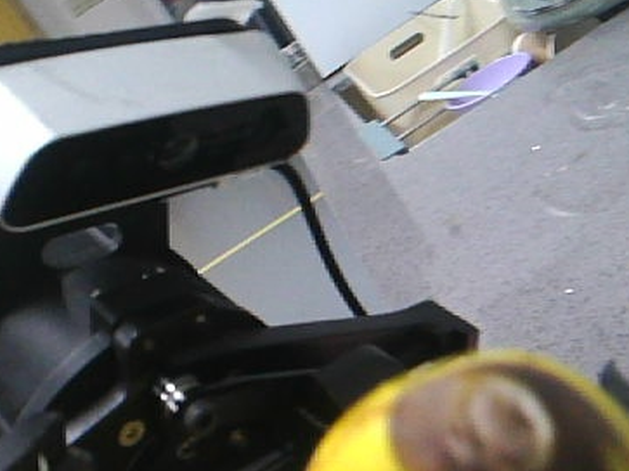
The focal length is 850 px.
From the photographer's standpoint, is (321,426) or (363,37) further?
(363,37)

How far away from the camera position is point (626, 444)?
7.7cm

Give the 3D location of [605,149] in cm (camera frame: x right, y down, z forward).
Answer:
(27.1, -8.0, 79.7)

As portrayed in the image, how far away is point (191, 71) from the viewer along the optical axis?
174 millimetres

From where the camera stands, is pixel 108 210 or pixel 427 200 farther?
pixel 427 200

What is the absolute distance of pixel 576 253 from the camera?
2.233 ft

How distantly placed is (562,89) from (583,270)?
387 mm

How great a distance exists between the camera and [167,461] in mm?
176

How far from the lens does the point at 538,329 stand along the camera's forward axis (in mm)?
626

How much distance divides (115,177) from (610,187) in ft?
2.101

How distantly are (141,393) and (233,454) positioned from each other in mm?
27

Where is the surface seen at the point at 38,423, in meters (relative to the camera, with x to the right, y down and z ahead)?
(-0.035, 0.024, 0.108)

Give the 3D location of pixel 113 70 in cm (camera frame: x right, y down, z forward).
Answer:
(-3.9, -3.2, 16.7)

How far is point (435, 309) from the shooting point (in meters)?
0.234

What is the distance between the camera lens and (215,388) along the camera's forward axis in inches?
6.74

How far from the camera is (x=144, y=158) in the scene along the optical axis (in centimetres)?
16.8

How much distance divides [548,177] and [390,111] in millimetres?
546

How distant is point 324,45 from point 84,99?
5.472ft

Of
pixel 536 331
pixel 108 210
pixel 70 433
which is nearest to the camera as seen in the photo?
pixel 70 433

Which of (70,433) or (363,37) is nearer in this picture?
(70,433)

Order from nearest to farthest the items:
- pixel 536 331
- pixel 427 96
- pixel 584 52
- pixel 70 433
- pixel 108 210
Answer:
pixel 70 433 < pixel 108 210 < pixel 536 331 < pixel 584 52 < pixel 427 96

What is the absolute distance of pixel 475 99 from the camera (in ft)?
3.718

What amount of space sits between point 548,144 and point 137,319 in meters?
0.765
